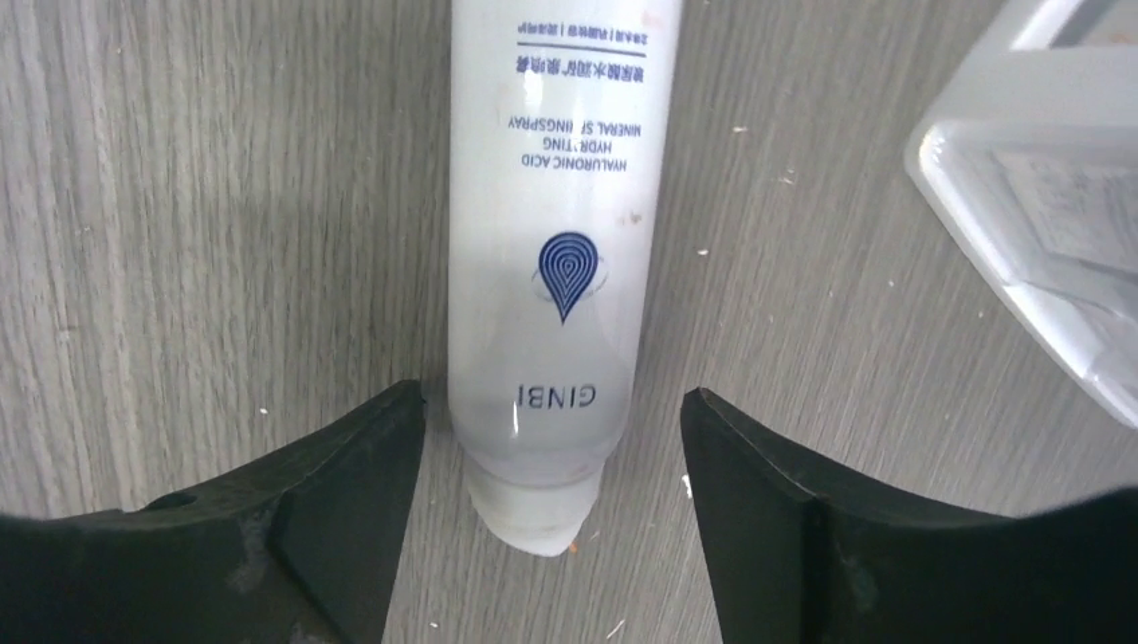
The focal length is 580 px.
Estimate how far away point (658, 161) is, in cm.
11.9
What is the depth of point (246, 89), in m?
0.12
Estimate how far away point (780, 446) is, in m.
0.10
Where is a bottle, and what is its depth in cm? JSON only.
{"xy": [558, 63], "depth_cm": 10.0}
